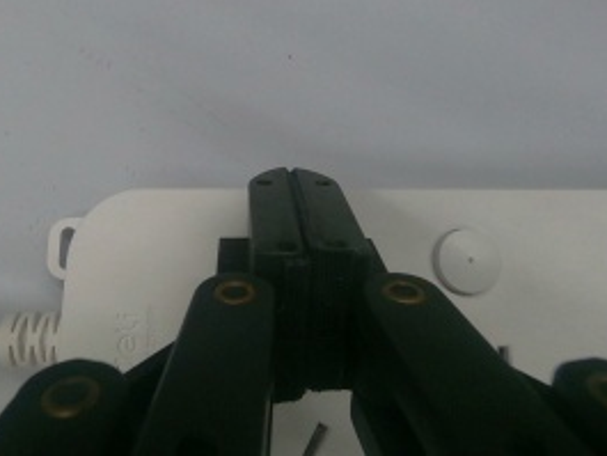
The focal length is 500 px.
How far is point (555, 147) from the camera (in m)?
0.155
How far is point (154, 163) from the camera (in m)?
0.148
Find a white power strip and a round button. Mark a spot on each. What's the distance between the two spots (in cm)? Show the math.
White power strip: at (589, 264), depth ≈ 11.4 cm
Round button: at (468, 266), depth ≈ 11.2 cm
Offset in the image plane ≈ 2.9 cm
Depth offset = 11.4 - 11.2 = 0.2 cm
Distance = √(offset in the image plane² + depth offset²) = √(2.9² + 0.2²) = 2.9 cm
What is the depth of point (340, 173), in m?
0.150
